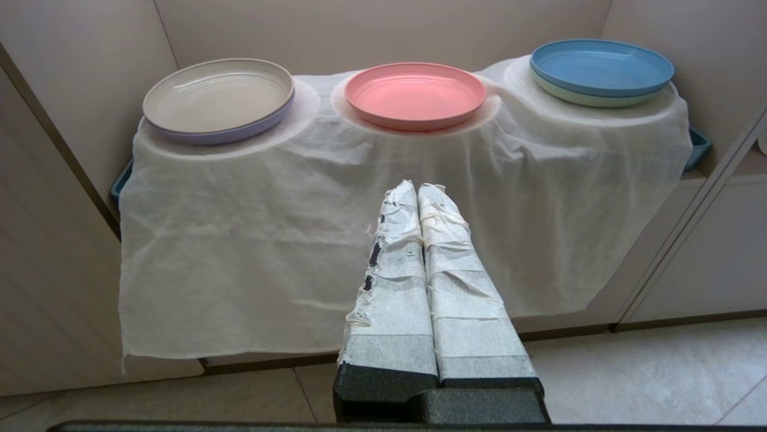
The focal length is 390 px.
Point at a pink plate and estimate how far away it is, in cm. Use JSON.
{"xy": [411, 96], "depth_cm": 56.5}
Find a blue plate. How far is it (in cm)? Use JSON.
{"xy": [595, 66], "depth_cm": 61.2}
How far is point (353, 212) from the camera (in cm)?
48.5
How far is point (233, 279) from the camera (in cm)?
48.3
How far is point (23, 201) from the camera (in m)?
0.43
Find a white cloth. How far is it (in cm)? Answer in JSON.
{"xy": [248, 212], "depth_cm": 46.2}
